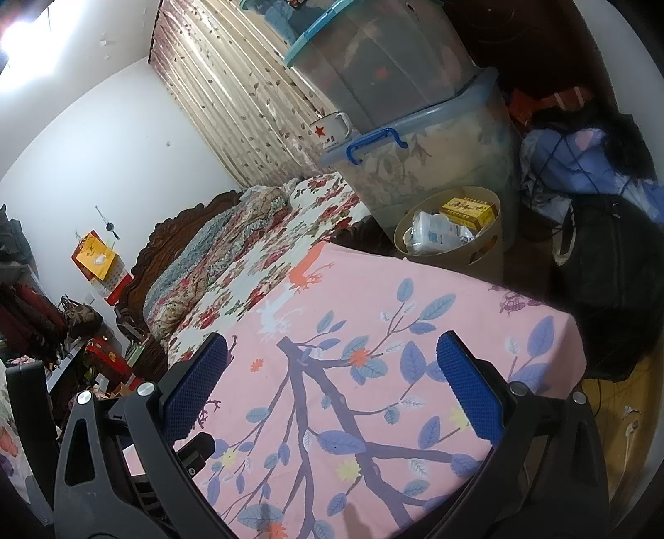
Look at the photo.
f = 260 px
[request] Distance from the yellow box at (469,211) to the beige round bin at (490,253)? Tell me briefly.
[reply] Approximately 8.5 centimetres.
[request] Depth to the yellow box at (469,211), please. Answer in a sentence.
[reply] It's about 40.1 centimetres away.
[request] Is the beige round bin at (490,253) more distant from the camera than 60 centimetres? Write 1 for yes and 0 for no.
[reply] 0
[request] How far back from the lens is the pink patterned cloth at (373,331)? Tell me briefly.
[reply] Estimated at 31.6 centimetres.
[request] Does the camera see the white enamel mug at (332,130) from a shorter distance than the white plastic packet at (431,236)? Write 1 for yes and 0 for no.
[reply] 0
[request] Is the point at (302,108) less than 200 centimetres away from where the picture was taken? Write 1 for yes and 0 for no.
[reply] 1
